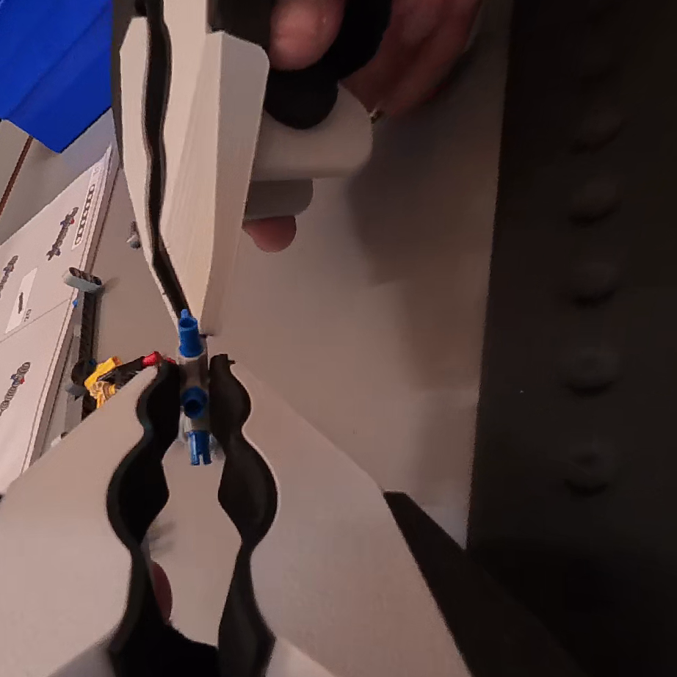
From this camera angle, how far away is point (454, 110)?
0.786 feet

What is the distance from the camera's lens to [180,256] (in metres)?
0.14

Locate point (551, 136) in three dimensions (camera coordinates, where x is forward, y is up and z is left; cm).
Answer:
(17.9, 4.8, -5.0)

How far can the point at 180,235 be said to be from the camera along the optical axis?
0.14 metres

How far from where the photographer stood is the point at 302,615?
7.2 cm

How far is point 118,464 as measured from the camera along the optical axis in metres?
0.09

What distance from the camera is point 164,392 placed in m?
0.12

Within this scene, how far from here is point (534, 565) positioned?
0.12 m

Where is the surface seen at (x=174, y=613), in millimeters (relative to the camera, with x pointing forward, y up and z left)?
(183, -95, 56)

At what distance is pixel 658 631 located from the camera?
0.10 meters

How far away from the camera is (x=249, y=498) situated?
0.10m

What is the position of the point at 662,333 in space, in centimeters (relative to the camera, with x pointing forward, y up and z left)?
(13.4, -0.2, -5.9)
